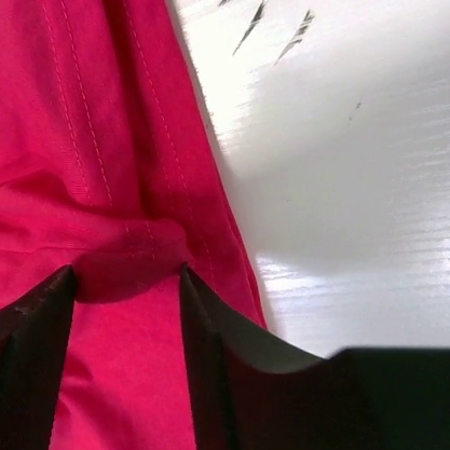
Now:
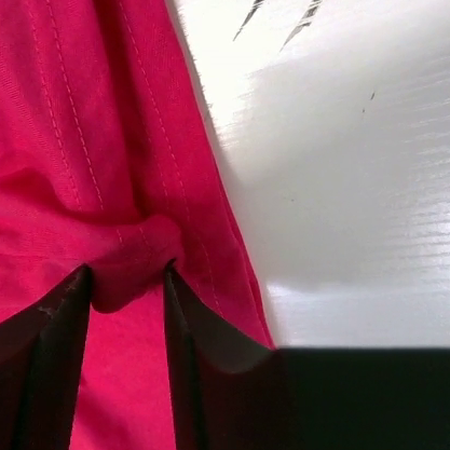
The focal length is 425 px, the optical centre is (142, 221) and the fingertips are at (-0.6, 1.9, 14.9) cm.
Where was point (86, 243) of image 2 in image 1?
[95, 241]
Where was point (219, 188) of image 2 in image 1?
[220, 189]
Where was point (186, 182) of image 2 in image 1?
[189, 184]
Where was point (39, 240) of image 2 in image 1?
[51, 237]
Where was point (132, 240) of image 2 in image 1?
[138, 237]
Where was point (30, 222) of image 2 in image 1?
[43, 220]
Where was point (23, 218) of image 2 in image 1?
[36, 216]
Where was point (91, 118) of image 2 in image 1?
[103, 122]
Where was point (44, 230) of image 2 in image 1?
[56, 227]
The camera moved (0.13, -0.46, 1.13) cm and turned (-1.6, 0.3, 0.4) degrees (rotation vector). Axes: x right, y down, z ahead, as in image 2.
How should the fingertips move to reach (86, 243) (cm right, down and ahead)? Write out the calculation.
Same point in image 1: (95, 241)
Lens distortion: small
Without the rotation = (95, 241) rotated by (1.6, -0.3, -0.4) degrees = (93, 229)
Shift in y = 229 - 243 = -14 px
Pixels from centre = 229 - 221 = 8 px
Depth = (focal length × move down - pixels from centre × move ahead) / shift = (425 × (-0.46) - 8 × 1.13) / (-14) = (-195.5 - 9.04) / (-14) = -204.54 / (-14) = 14.6 cm
Right of the camera = (x - centre x) × depth / focal length = (86 - 142) × 14.6 / 425 = -1.9 cm
Down from the camera = (y - centre y) × depth / focal length = (243 - 221) × 14.6 / 425 = 0.8 cm
From the fingertips = (right, down, depth) - fingertips = (-1.9, 0.8, 14.6) - (-0.6, 1.9, 14.9) = (-1.3, -1.1, -0.3) cm
Between the fingers? maybe
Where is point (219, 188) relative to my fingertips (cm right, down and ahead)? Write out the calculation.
Same point in image 1: (220, 189)
Lens distortion: small
Without the rotation = (220, 189) rotated by (1.6, -0.3, -0.4) degrees = (218, 177)
Shift in y = 177 - 188 = -11 px
Pixels from centre = 177 - 221 = -44 px
Depth = (focal length × move down - pixels from centre × move ahead) / shift = (425 × (-0.46) - (-44) × 1.13) / (-11) = (-195.5 - (-49.72)) / (-11) = -145.78 / (-11) = 13.3 cm
Right of the camera = (x - centre x) × depth / focal length = (219 - 142) × 13.3 / 425 = 2.4 cm
Down from the camera = (y - centre y) × depth / focal length = (188 - 221) × 13.3 / 425 = -1.0 cm
From the fingertips = (right, down, depth) - fingertips = (2.4, -1.0, 13.3) - (-0.6, 1.9, 14.9) = (3.0, -2.9, -1.6) cm
Between the fingers? no
